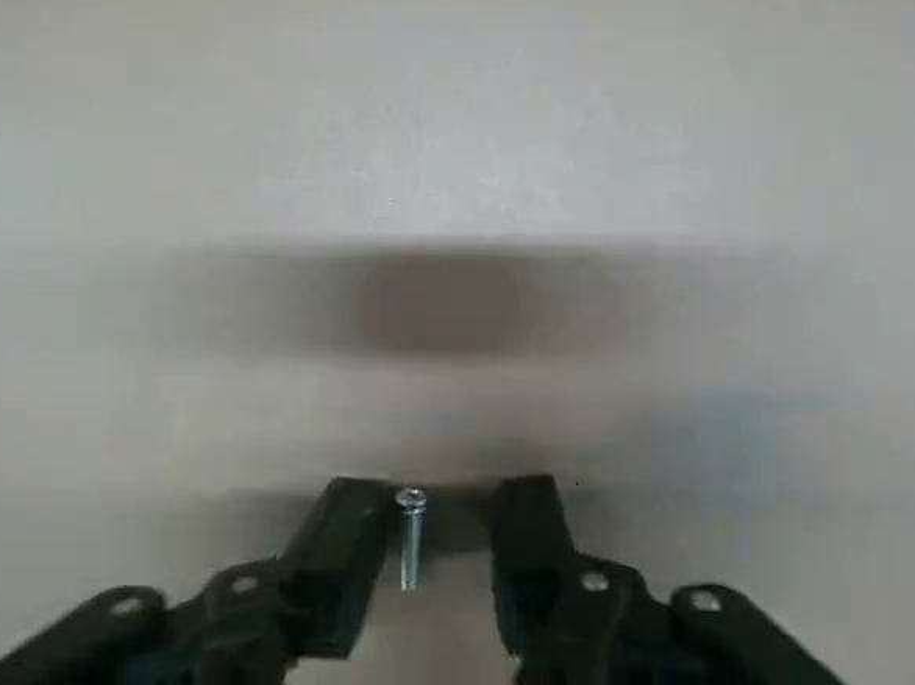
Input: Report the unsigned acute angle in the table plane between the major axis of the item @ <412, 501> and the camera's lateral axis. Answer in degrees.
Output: 87°.
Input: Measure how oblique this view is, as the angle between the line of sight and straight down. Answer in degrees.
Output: 9°.
